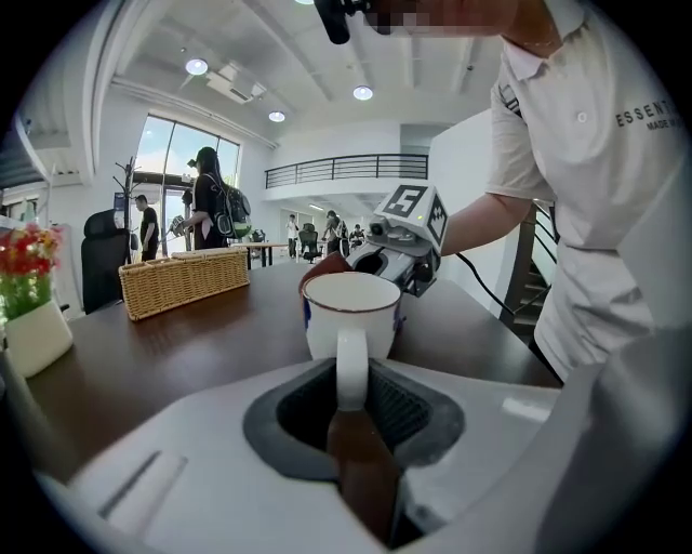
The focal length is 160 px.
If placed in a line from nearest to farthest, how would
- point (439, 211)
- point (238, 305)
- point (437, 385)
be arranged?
point (437, 385), point (439, 211), point (238, 305)

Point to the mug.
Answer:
[351, 312]

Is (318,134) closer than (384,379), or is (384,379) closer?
(384,379)

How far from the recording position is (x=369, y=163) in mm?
4430

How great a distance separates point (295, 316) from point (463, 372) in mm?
259

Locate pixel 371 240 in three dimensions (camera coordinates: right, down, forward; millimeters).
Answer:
(35, -52, 229)

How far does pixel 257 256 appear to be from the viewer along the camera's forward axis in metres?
3.052

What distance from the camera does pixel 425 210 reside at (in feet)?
0.536

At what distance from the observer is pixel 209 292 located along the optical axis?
0.316 m

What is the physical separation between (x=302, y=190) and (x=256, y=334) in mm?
6086

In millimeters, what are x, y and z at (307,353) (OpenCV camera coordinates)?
(-48, 93, 185)

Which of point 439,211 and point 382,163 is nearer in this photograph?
point 439,211

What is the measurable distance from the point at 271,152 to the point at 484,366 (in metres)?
7.722

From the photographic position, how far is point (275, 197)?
5543 mm

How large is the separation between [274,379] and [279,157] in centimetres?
723.7

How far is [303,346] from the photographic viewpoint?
19.6 centimetres

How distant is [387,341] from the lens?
0.379 feet

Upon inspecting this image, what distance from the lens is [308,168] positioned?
16.221 feet
